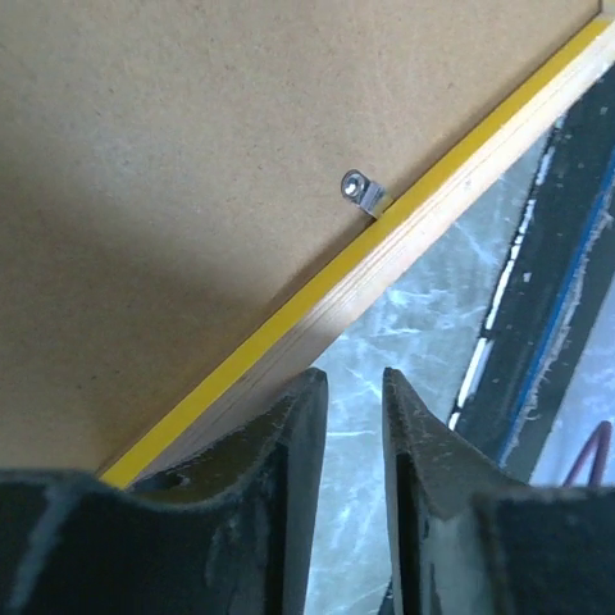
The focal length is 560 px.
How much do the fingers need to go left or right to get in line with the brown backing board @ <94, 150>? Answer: I'd say 44 millimeters left.
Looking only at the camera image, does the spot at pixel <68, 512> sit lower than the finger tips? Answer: Yes.
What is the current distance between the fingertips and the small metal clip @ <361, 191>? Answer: roughly 49 millimeters
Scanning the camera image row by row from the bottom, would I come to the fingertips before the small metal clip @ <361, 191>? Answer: Yes.
